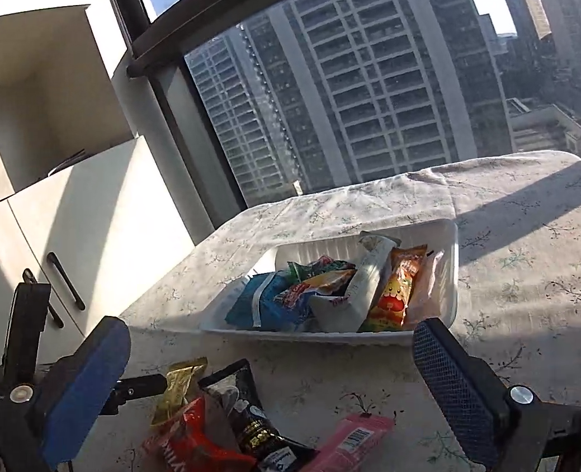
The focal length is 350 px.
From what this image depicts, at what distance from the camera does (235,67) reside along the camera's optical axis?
0.78 meters

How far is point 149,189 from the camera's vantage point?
2.561ft

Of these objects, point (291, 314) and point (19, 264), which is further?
point (19, 264)

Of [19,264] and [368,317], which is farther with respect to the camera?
[19,264]

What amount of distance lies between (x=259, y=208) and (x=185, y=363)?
54.2 centimetres

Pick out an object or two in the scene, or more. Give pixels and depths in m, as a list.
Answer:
- white tray (447, 255): 0.334 m
- red packet (190, 468): 0.181 m
- gold packet (177, 384): 0.313 m
- black packet (249, 418): 0.226 m

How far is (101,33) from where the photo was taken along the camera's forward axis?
683 millimetres

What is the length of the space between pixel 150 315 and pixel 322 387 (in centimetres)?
35.2

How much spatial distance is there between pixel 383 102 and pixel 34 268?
78.0cm

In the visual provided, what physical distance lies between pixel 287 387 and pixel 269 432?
0.270 feet

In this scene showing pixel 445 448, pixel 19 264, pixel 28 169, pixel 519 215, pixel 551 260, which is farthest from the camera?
pixel 28 169

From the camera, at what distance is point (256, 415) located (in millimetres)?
227

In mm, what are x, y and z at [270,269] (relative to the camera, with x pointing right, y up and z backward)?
(-29, -48, -502)

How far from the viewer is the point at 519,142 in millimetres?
587

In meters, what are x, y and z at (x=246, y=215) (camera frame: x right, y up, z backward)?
(-0.107, 0.049, -0.832)

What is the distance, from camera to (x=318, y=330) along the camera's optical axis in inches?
12.76

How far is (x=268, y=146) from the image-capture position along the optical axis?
0.85 metres

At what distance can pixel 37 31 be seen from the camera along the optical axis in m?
0.60
